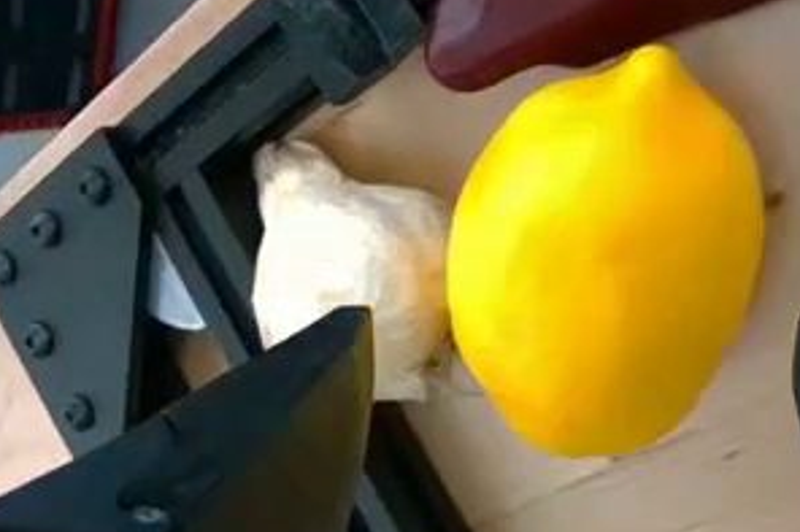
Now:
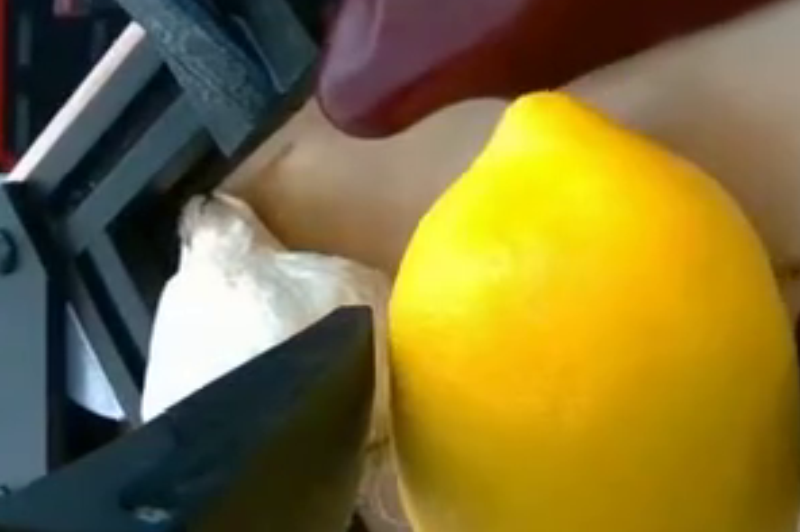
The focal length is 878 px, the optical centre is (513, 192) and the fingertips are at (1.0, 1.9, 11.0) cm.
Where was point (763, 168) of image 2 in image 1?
[756, 124]
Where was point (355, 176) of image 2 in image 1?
[412, 130]
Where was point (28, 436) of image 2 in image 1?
[109, 350]
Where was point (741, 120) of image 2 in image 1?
[743, 86]
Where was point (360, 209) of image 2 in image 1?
[417, 155]
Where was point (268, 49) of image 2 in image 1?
[380, 21]
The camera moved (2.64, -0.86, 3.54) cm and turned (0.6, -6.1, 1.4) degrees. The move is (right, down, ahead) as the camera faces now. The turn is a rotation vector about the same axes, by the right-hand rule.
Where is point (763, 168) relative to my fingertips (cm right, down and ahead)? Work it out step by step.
In image 1: (756, 124)
Lens distortion: small
Corrected for the turn = (756, 124) rotated by (-0.6, 6.1, -1.4) degrees = (858, 124)
Disparity in x = 858 - 763 = 95 px
Pixels from centre = 858 - 513 = 345 px
Depth = (focal length * move right - pixels from centre * move ahead) / disparity = (878 * 2.64 - 345 * 3.54) / 95 = (2317.92 - 1221.3) / 95 = 1096.62 / 95 = 11.5 cm
Right of the camera = (x - centre x) * depth / focal length = (763 - 513) * 11.5 / 878 = 3.3 cm
Down from the camera = (y - centre y) * depth / focal length = (168 - 192) * 11.5 / 878 = -0.3 cm
Offset = (right, down, depth) - fingertips = (3.3, -0.3, 11.5) - (1.0, 1.9, 11.0) = (2.3, -2.2, 0.5) cm
Between the fingers? no
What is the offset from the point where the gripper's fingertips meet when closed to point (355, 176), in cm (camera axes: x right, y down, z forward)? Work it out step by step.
In image 1: (412, 130)
Lens distortion: small
Corrected for the turn = (412, 130) rotated by (-0.6, 6.1, -1.4) degrees = (505, 141)
Disparity in x = 505 - 355 = 150 px
Pixels from centre = 505 - 513 = -8 px
Depth = (focal length * move right - pixels from centre * move ahead) / disparity = (878 * 2.64 - (-8) * 3.54) / 150 = (2317.92 - (-28.32)) / 150 = 2346.24 / 150 = 15.6 cm
Right of the camera = (x - centre x) * depth / focal length = (355 - 513) * 15.6 / 878 = -2.8 cm
Down from the camera = (y - centre y) * depth / focal length = (176 - 192) * 15.6 / 878 = -0.3 cm
Offset = (right, down, depth) - fingertips = (-2.8, -0.3, 15.6) - (1.0, 1.9, 11.0) = (-3.8, -2.2, 4.6) cm
Between the fingers? no
